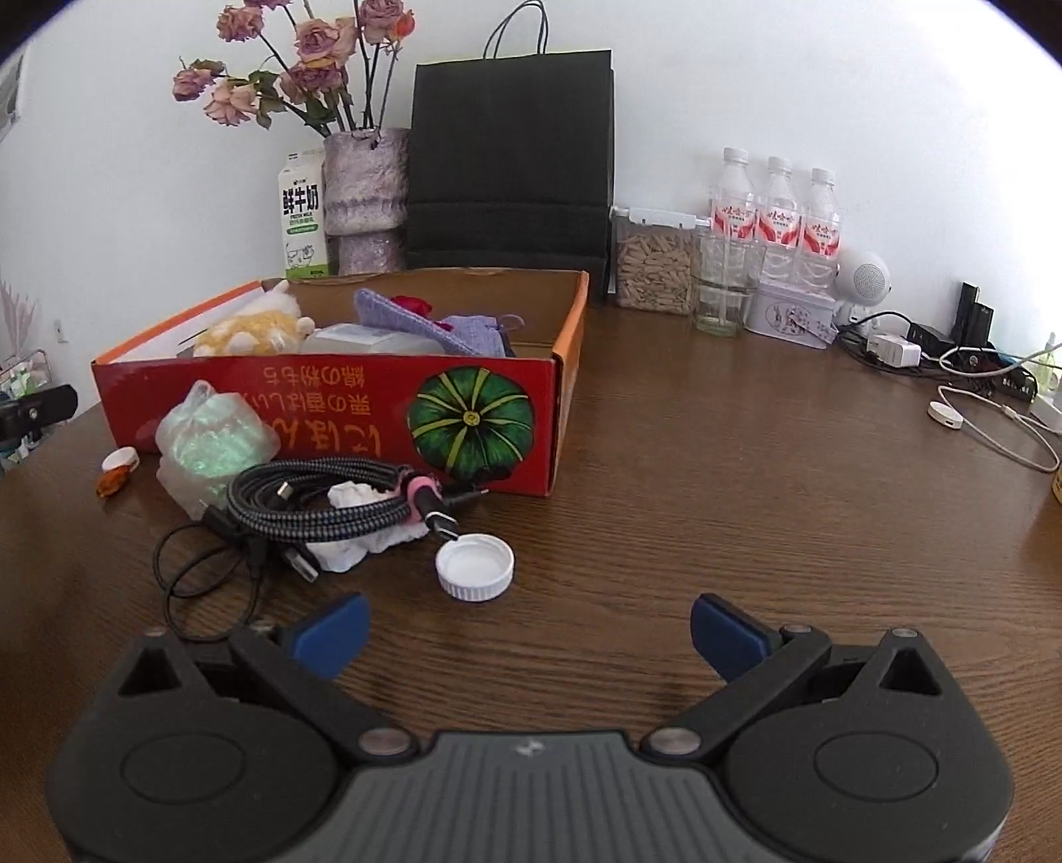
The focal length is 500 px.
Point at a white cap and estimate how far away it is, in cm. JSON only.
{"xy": [476, 566], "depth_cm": 18.5}
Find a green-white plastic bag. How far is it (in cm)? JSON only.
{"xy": [214, 443], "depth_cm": 19.4}
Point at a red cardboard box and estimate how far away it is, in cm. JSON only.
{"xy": [346, 405], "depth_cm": 22.1}
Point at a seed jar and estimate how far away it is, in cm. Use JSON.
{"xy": [655, 264], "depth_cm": 52.5}
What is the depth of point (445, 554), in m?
0.189
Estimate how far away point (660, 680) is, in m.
0.153
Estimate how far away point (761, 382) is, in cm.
38.2
